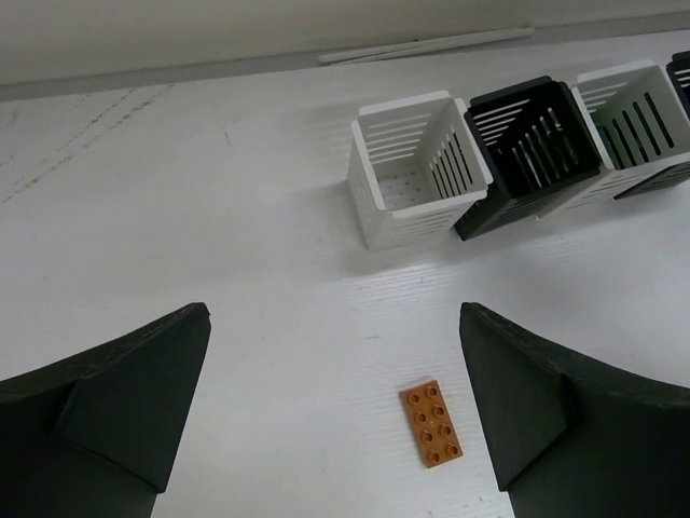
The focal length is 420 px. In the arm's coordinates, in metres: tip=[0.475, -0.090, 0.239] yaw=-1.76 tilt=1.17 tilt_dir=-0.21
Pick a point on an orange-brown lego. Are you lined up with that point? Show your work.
Orange-brown lego: at (423, 401)
Where the gripper would land if it went straight down: (324, 354)
Gap right in the picture ≈ 0.083 m
Gap up in the picture ≈ -0.039 m
Picture right, in the arm's axes = (cos(yaw), sin(yaw)) = (cos(-1.76), sin(-1.76)) = (-0.188, -0.982)
Picture up, in the arm's axes = (-sin(yaw), cos(yaw)) = (0.982, -0.188)
Move = gap right × picture right + gap up × picture up = 0.083 × (-0.188, -0.982) + (-0.039) × (0.982, -0.188) = (-0.054, -0.074) m
Goal = tip + move = (0.475, -0.090) + (-0.054, -0.074) = (0.421, -0.164) m
Distance to move = √((-0.054)² + (-0.074)²) = 0.092 m
Lined up (within 0.02 m)? 0.092 ≥ 0.02, so no
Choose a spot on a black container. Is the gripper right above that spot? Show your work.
Black container: at (542, 153)
Where the gripper would land if it went straight down: (324, 354)
Gap right in the picture ≈ 0.181 m
Gap up in the picture ≈ 0.162 m
Picture right, in the arm's axes = (cos(yaw), sin(yaw)) = (cos(-1.76), sin(-1.76)) = (-0.188, -0.982)
Picture up, in the arm's axes = (-sin(yaw), cos(yaw)) = (0.982, -0.188)
Move = gap right × picture right + gap up × picture up = 0.181 × (-0.188, -0.982) + 0.162 × (0.982, -0.188) = (0.125, -0.208) m
Goal = tip + move = (0.475, -0.090) + (0.125, -0.208) = (0.600, -0.298) m
Distance to move = √(0.125² + (-0.208)²) = 0.243 m
Lined up (within 0.02 m)? 0.243 ≥ 0.02, so no
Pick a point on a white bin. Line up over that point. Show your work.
White bin: at (417, 173)
Where the gripper would land if it went straight down: (324, 354)
Gap right in the picture ≈ 0.086 m
Gap up in the picture ≈ 0.169 m
Picture right, in the arm's axes = (cos(yaw), sin(yaw)) = (cos(-1.76), sin(-1.76)) = (-0.188, -0.982)
Picture up, in the arm's axes = (-sin(yaw), cos(yaw)) = (0.982, -0.188)
Move = gap right × picture right + gap up × picture up = 0.086 × (-0.188, -0.982) + 0.169 × (0.982, -0.188) = (0.150, -0.116) m
Goal = tip + move = (0.475, -0.090) + (0.150, -0.116) = (0.625, -0.206) m
Distance to move = √(0.150² + (-0.116)²) = 0.190 m
Lined up before the move (within 0.02 m)? 0.190 ≥ 0.02, so no
